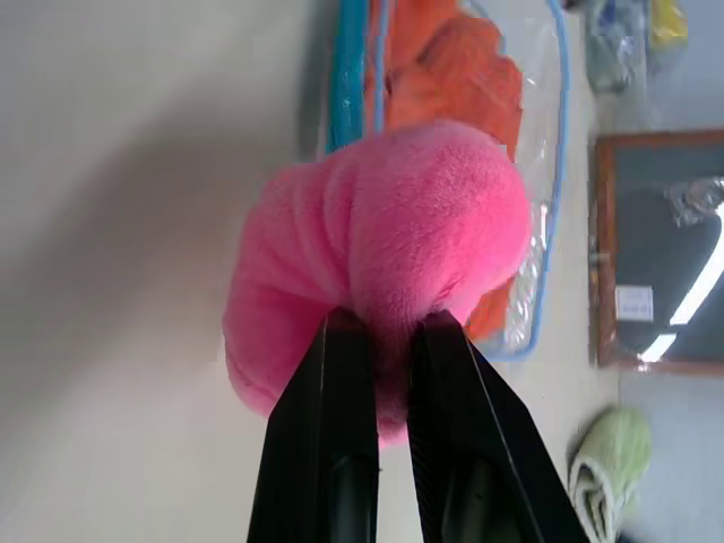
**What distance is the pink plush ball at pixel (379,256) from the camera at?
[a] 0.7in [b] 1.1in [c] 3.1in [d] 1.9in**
[c] 3.1in

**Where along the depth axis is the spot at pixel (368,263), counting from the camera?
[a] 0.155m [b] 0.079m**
[b] 0.079m

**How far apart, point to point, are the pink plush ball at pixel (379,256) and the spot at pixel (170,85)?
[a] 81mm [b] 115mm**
[b] 115mm

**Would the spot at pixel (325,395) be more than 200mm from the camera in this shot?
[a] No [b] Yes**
[a] No

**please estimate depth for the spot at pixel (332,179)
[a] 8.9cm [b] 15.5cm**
[a] 8.9cm

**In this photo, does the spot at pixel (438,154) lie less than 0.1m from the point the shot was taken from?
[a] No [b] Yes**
[b] Yes

